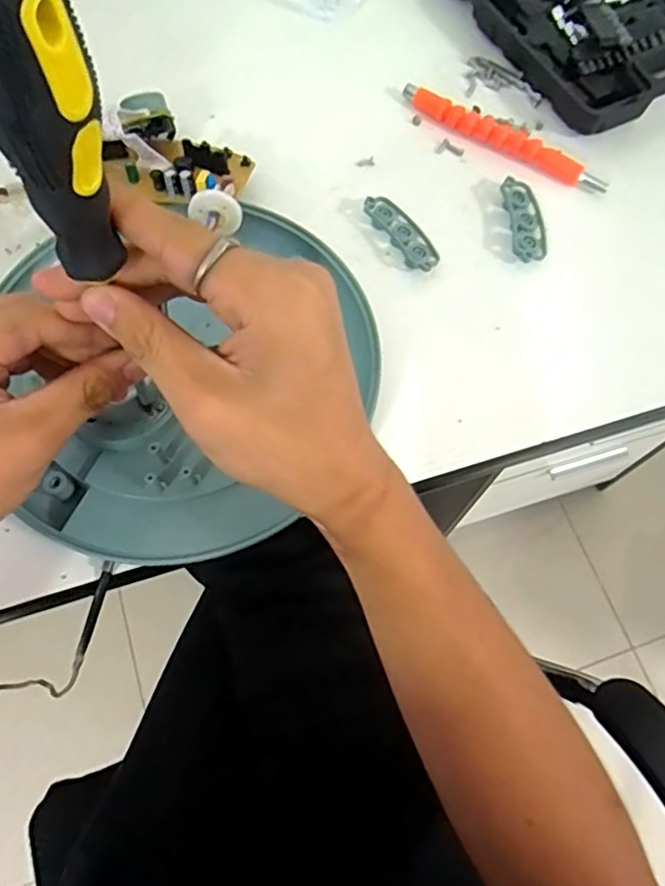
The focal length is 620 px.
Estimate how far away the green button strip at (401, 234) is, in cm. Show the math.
Opposite edges: (368, 196), (430, 270)
Real span: about 6.8 cm
Span in the image = sqrt((430 - 368)^2 + (270 - 196)^2) = 97 px
Distance = focal length * real span / span in the image = 620 * 6.8 / 97 = 43.5 cm
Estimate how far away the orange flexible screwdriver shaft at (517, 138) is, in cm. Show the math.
Opposite edges: (403, 91), (607, 186)
Real span: about 16.8 cm
Span in the image = sqrt((607 - 403)^2 + (186 - 91)^2) = 225 px
Distance = focal length * real span / span in the image = 620 * 16.8 / 225 = 46.3 cm
